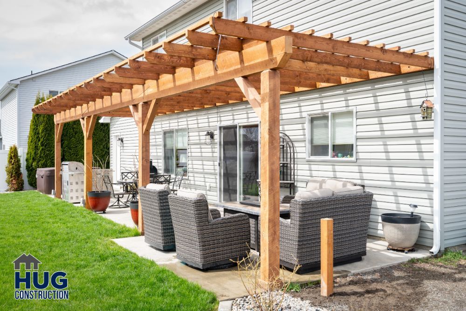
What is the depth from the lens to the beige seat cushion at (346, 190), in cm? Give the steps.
Edge pixels: (333, 192), (363, 189)
Real span across the line of sight ~ 37.5 cm
Apparent span = sqrt((363 - 333)**2 + (192 - 189)**2) = 30 px
Focal length ~ 390 px
Depth = focal length * real span / apparent span = 390 * 37.5 / 30 = 487.5 cm
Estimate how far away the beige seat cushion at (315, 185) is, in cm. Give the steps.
Edge pixels: (307, 182), (325, 181)
Real span across the line of sight ~ 29.4 cm
Apparent span = sqrt((325 - 307)**2 + (182 - 181)**2) = 18 px
Depth = focal length * real span / apparent span = 390 * 29.4 / 18 = 637.0 cm
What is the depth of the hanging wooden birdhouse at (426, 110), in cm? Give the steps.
Edge pixels: (427, 99), (424, 119)
Real span across the line of sight ~ 28.4 cm
Apparent span = sqrt((427 - 424)**2 + (119 - 99)**2) = 20 px
Depth = focal length * real span / apparent span = 390 * 28.4 / 20 = 553.8 cm
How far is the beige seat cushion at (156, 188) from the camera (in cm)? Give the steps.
Edge pixels: (145, 186), (170, 189)
Real span across the line of sight ~ 34.3 cm
Apparent span = sqrt((170 - 145)**2 + (189 - 186)**2) = 25 px
Depth = focal length * real span / apparent span = 390 * 34.3 / 25 = 535.1 cm
